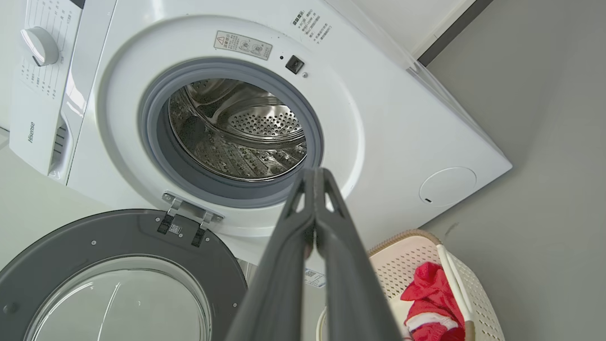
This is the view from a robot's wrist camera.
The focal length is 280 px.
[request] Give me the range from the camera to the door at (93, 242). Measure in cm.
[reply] 52
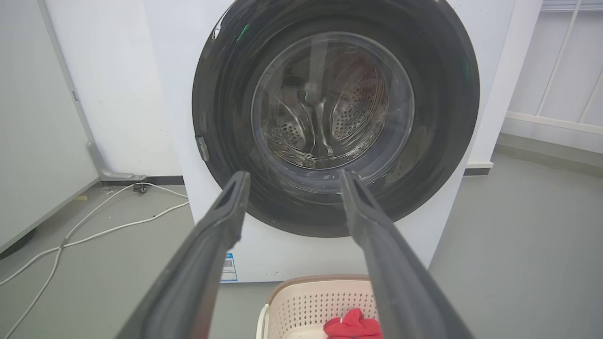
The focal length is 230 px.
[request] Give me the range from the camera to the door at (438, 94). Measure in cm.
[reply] 39
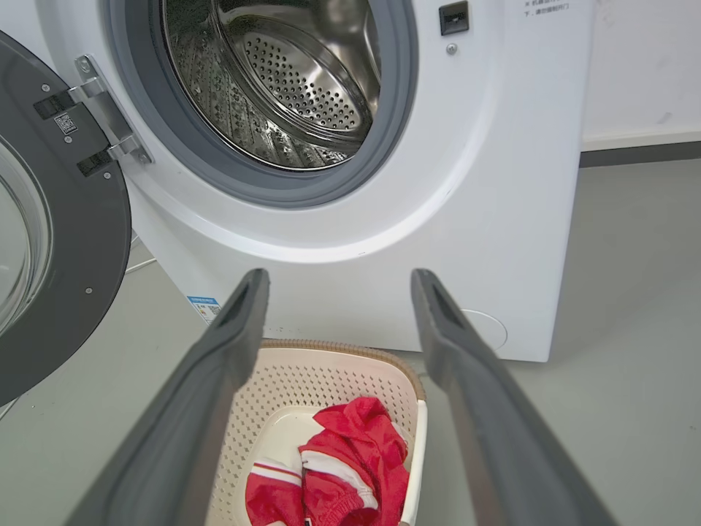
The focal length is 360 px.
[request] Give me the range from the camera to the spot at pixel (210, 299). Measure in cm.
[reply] 66
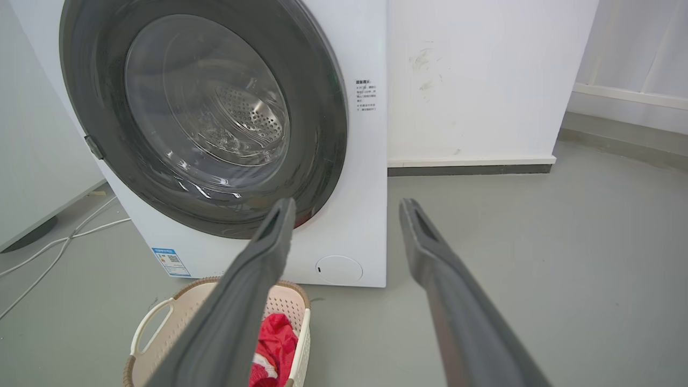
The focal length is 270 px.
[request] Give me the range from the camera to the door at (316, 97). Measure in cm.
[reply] 37
